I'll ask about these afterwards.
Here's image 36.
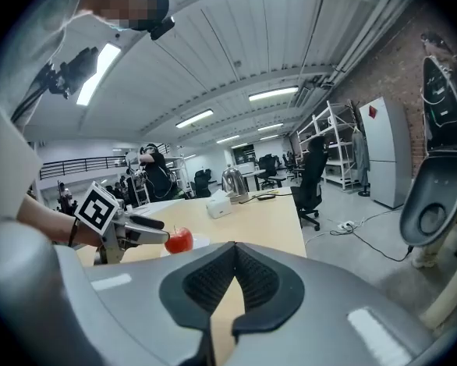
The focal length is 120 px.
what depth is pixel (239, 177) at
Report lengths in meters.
0.7
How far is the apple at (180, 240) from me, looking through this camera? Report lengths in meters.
0.3
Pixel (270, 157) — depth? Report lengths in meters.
3.9
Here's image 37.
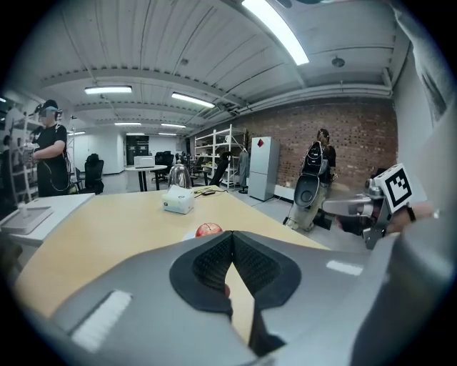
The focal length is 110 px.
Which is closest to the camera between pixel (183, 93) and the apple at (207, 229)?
apple at (207, 229)
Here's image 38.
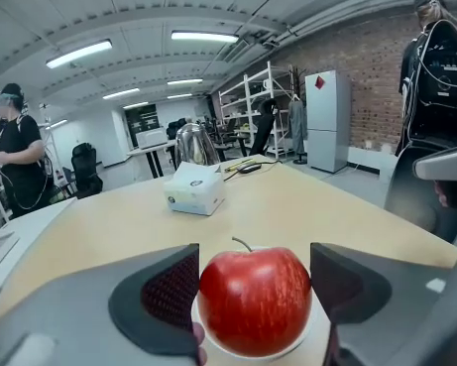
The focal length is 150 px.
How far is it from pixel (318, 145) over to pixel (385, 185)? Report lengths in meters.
1.2
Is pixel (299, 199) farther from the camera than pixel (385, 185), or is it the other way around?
pixel (385, 185)
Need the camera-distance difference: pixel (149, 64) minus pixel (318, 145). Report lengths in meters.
1.0
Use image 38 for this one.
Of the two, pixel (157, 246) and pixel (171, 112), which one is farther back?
pixel (171, 112)
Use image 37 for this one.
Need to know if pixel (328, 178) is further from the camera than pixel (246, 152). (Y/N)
N
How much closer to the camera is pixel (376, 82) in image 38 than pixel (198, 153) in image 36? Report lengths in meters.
4.2
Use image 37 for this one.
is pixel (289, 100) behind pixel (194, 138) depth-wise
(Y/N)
N
